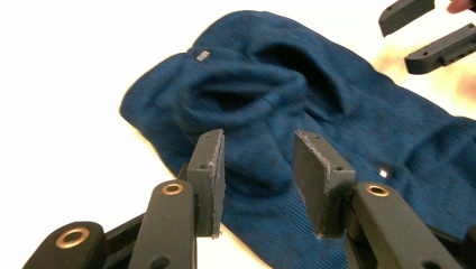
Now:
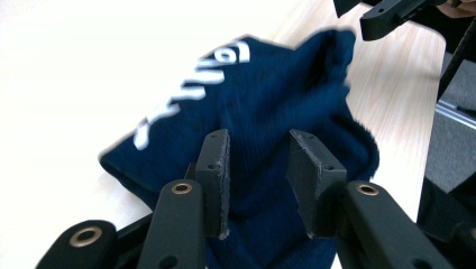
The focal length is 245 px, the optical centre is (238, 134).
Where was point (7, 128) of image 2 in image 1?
[84, 134]
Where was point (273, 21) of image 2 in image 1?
hidden
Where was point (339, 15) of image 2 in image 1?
moved
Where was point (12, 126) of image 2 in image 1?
[91, 132]
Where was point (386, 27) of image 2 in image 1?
moved
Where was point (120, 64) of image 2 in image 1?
hidden
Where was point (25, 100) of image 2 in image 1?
[103, 99]
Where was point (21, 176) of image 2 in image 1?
[104, 204]
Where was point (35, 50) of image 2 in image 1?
[113, 34]
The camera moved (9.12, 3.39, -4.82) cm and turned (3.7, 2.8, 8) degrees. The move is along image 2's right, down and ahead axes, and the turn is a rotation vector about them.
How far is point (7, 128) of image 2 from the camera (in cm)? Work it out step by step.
Same point in image 1: (84, 134)
Lens distortion: small
Without the rotation = (84, 134) rotated by (-3.7, -2.8, -8) degrees = (69, 173)
Shift in x = 69 − 7 = 62 px
Pixels from centre = 69 − 238 = -169 px
Depth = (focal length × move right − pixels from centre × move ahead) ÷ shift = (245 × 9.12 − (-169) × (-4.82)) ÷ 62 = (2234.4 − 814.58) ÷ 62 = 1419.82 ÷ 62 = 22.9 cm
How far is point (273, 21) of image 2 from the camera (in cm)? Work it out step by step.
Same point in image 1: hidden, so can't triangulate
Depth by eye ≈ 34.5 cm
